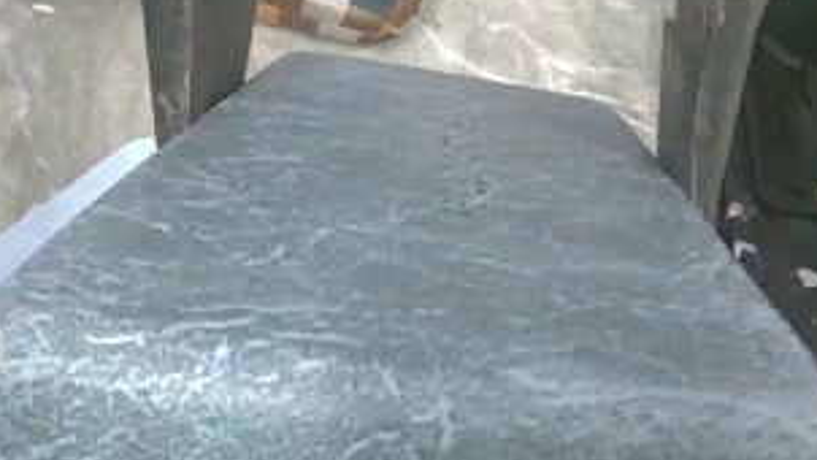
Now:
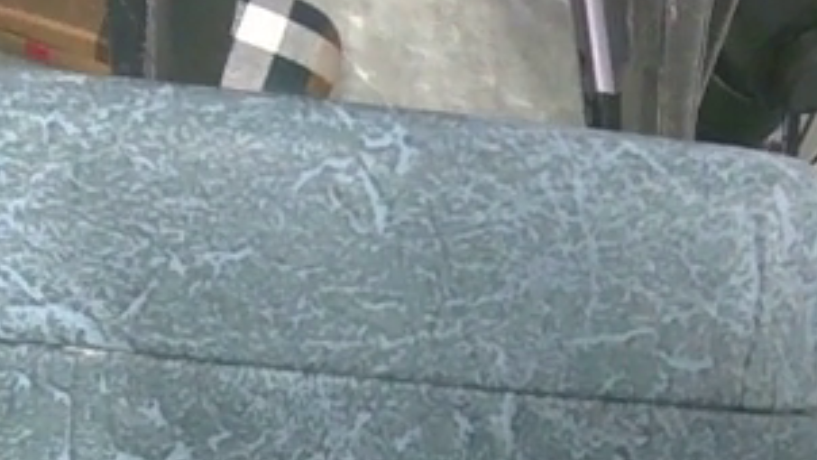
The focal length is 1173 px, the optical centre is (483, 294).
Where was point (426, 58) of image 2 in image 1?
out of view
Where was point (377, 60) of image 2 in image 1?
out of view
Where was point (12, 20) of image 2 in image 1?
out of view
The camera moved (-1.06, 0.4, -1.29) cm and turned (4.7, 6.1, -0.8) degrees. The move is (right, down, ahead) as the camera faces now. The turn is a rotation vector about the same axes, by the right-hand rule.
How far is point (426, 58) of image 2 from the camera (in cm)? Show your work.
In image 1: out of view, so can't triangulate
Estimated depth ≈ 55.4 cm
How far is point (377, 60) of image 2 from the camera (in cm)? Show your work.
In image 1: out of view, so can't triangulate
Estimated depth ≈ 54.4 cm
